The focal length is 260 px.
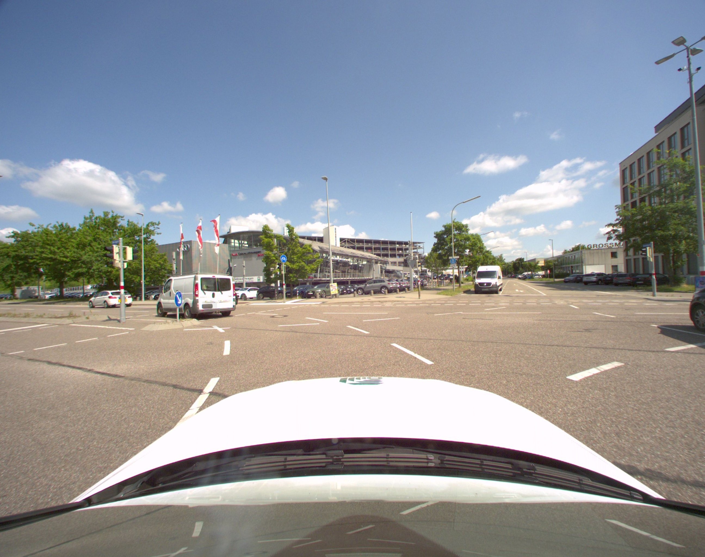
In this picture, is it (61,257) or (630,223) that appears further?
(61,257)

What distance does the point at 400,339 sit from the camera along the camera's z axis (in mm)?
6739

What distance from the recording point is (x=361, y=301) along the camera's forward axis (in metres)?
19.4

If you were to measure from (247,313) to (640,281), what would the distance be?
37.8 meters

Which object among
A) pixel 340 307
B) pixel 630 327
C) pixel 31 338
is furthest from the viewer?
pixel 340 307

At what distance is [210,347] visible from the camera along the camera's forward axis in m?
6.66

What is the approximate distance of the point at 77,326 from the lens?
11646 millimetres

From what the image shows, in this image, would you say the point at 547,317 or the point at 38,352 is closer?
the point at 38,352

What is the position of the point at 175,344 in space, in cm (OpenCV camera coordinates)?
(-503, 183, 728)

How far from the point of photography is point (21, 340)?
351 inches

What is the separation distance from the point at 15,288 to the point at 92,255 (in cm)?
3653

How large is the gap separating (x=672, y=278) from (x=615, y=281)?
8829 millimetres

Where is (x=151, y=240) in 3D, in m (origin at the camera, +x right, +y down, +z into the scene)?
(-31.86, -5.65, 40.79)

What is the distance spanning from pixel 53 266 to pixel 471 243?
50.2 meters

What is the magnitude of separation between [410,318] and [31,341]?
507 inches

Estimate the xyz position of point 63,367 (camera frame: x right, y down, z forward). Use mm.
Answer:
(-6270, 1907, 5621)

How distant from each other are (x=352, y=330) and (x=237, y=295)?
6.42 m

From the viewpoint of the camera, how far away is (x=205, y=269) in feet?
197

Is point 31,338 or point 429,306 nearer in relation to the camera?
point 31,338

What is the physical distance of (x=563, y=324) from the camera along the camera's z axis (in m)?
7.84

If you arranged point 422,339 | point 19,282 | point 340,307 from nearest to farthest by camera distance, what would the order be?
point 422,339 < point 340,307 < point 19,282

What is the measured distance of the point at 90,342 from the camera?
797 cm

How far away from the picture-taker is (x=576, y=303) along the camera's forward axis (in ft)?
45.0
